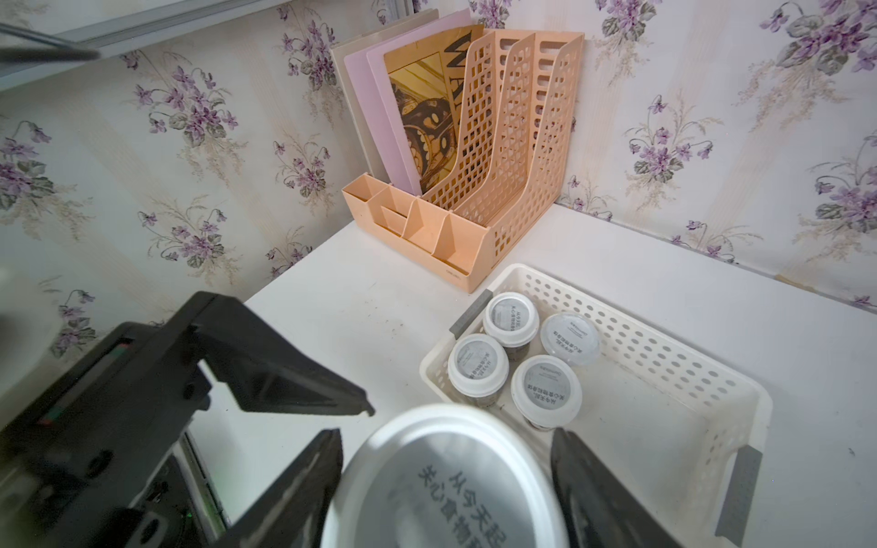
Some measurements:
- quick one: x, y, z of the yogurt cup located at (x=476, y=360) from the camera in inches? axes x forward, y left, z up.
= (14.6, -1.7, -3.9)
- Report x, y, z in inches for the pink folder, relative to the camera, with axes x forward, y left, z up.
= (19.0, 4.6, 11.7)
